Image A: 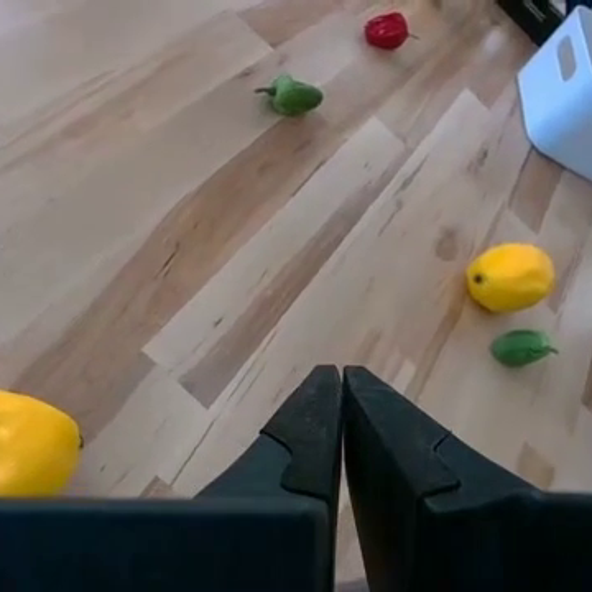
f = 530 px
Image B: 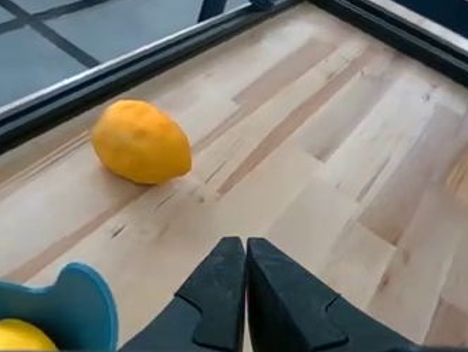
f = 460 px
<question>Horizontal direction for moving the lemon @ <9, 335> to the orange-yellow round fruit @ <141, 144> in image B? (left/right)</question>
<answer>right</answer>
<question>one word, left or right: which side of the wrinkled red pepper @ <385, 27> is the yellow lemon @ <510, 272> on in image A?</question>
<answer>right</answer>
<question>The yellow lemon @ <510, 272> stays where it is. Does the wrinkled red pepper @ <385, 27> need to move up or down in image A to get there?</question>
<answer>down</answer>
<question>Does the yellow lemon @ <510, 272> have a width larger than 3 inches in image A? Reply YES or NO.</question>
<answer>NO</answer>
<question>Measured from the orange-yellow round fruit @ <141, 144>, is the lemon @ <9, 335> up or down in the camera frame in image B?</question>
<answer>down</answer>
